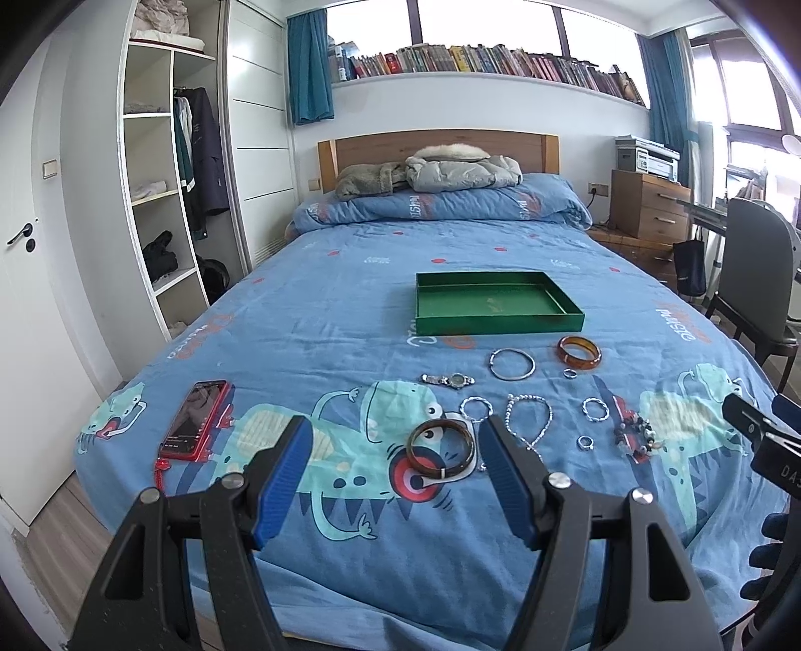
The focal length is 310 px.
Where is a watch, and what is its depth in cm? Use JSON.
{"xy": [448, 380], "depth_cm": 41.1}
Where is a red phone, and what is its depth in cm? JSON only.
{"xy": [196, 419], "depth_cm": 37.7}
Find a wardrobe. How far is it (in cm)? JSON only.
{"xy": [165, 201], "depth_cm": 97.8}
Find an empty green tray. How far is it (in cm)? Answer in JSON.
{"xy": [573, 316], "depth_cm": 46.2}
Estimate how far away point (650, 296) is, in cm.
59.2
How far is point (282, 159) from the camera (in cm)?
168.1
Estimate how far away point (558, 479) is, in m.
0.071
